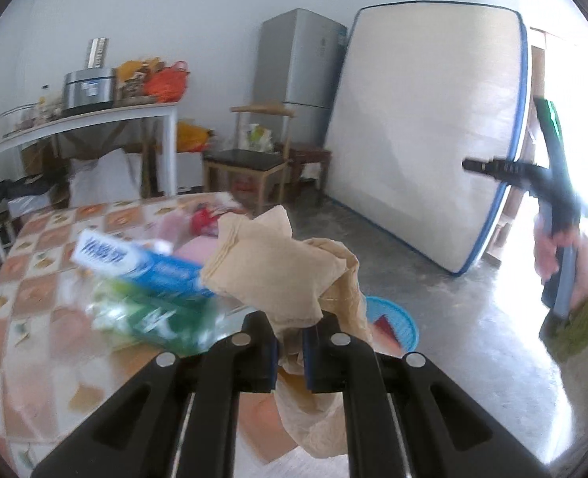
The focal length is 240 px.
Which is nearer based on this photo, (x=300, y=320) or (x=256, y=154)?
(x=300, y=320)

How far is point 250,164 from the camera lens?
4.030ft

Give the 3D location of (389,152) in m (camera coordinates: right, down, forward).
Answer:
(0.659, -0.589, 1.505)

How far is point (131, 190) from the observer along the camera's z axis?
4.251 feet

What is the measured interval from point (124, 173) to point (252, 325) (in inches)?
63.70

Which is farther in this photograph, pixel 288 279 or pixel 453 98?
pixel 453 98

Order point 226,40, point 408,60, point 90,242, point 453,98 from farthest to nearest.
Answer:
point 226,40 → point 408,60 → point 453,98 → point 90,242

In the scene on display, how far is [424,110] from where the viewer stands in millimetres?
1227

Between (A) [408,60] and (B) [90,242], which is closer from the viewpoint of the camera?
(B) [90,242]

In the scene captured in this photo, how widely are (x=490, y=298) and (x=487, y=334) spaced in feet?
1.178

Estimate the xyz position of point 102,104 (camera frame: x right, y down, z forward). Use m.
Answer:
(-0.824, -0.570, 0.678)

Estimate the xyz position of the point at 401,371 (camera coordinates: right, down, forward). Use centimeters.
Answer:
(3.4, 4.3, 6.4)

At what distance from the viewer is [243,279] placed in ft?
0.295

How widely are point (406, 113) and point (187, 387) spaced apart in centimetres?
173.1

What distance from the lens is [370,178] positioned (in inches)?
65.92

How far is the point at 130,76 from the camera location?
2.942 feet

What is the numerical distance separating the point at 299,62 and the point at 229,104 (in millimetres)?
833

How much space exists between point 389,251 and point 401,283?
0.297 m

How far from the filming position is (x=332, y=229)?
1.584 m

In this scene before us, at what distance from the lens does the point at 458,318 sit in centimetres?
95.6

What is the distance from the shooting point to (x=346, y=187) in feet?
6.160

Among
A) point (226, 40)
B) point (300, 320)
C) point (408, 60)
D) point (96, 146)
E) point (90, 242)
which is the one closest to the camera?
point (300, 320)

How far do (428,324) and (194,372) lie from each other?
1.117 m
